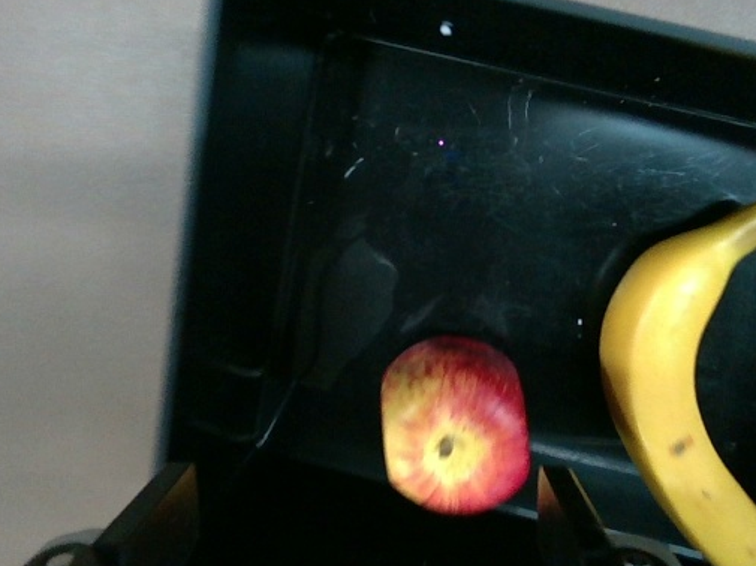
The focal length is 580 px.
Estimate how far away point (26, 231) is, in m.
0.305
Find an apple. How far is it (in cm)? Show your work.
Pixel: (455, 424)
Opposite edges: (382, 430), (527, 420)
Apparent size = sqrt((527 - 382)^2 + (430 - 420)^2) = 145 px
Real size ≈ 6.0 cm
Depth = focal length * real size / apparent size = 580 * 6.0 / 145 = 24.0 cm
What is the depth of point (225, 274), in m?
0.229
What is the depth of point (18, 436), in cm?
33.9
